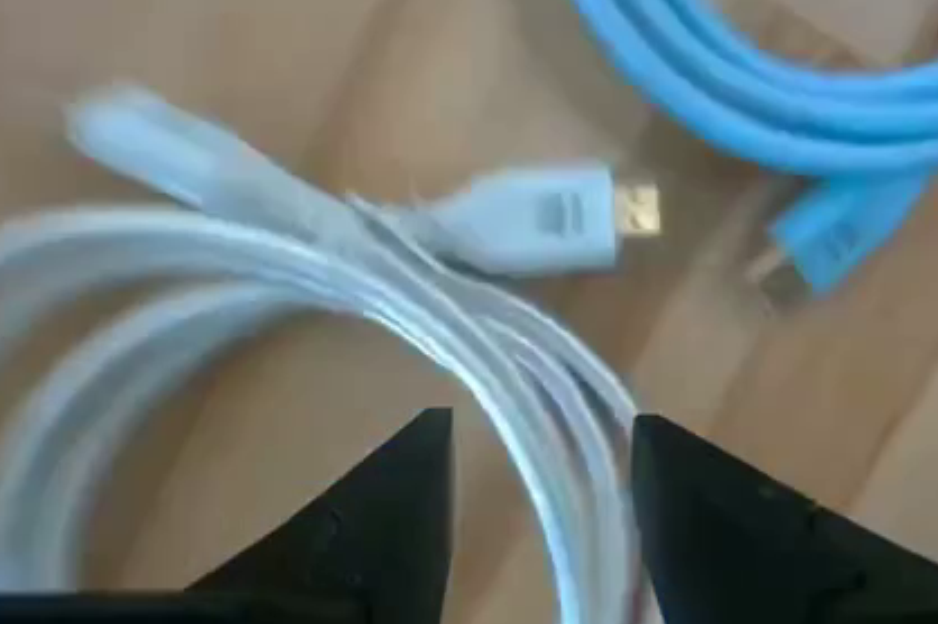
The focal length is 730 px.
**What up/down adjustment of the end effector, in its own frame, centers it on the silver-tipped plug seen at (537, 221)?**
1.0 in up

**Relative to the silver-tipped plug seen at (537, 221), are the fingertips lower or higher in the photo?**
Lower

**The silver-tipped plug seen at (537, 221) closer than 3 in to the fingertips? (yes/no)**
Yes

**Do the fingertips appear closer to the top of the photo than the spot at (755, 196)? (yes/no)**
No

